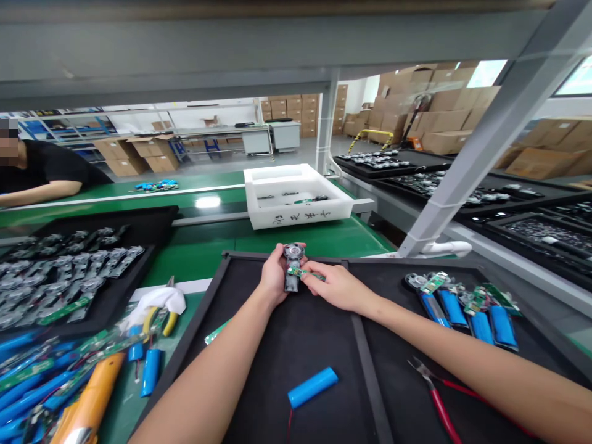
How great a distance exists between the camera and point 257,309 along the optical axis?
300mm

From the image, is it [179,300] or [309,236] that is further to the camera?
[309,236]

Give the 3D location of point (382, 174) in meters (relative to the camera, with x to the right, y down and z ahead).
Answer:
(0.409, -0.300, 0.955)

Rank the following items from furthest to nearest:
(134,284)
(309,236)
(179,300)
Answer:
1. (309,236)
2. (134,284)
3. (179,300)

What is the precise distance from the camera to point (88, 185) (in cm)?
109.6

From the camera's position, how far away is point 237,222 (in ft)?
2.29

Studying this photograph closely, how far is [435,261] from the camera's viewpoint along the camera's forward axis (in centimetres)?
43.4

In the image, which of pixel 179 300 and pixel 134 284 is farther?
pixel 134 284

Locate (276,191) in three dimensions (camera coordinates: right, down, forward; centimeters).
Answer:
(-8.4, -16.5, 78.5)

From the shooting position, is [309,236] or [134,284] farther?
[309,236]

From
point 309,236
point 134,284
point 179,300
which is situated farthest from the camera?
point 309,236

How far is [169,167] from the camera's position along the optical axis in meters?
3.44

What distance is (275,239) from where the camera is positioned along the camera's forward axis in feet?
2.00

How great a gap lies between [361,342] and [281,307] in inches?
5.68

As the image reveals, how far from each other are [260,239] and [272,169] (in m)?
0.56

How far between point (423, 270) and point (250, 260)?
1.238 feet

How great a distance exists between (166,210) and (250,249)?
406 millimetres

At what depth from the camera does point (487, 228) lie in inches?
22.10

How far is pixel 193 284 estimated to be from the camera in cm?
42.6

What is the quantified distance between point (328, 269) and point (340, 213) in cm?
34.4

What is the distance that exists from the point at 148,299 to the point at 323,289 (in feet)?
1.17

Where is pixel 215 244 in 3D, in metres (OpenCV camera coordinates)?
(-0.247, 0.091, 0.572)

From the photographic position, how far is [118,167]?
10.824 ft
